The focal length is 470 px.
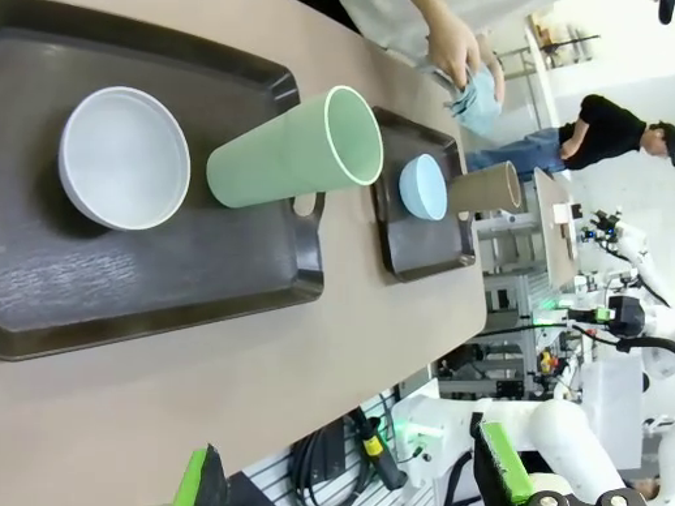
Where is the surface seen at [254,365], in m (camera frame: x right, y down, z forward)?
(-0.099, 0.135, 0.550)

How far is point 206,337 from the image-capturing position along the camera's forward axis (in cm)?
48.6

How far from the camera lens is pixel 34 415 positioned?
0.30 meters

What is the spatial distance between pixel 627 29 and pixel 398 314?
4.23 meters

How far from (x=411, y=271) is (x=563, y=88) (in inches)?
156.06

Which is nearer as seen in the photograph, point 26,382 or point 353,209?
point 26,382

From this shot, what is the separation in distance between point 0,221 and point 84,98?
0.14 metres

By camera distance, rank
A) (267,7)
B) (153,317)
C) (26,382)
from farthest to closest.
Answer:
(267,7) > (153,317) > (26,382)

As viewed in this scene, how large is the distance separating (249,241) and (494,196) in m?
0.53

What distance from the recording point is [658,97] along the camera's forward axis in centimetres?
358.8

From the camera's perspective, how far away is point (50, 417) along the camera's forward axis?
0.31 meters

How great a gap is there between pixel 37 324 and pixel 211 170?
0.821 feet

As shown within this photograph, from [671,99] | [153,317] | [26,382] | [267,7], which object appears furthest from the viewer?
[671,99]

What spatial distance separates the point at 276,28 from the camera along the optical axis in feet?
2.22

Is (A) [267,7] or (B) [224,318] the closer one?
(B) [224,318]

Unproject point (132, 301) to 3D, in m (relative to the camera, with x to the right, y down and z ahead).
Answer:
(-0.186, 0.043, 0.400)

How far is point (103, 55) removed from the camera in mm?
389

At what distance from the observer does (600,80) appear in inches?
147.19

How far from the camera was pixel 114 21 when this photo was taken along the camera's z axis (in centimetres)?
38.7

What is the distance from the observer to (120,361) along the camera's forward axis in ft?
1.26

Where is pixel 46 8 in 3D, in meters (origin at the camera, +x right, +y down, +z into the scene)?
(-0.254, -0.221, 0.323)

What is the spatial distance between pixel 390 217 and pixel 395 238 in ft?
0.12

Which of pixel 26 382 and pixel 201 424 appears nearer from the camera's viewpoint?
pixel 26 382
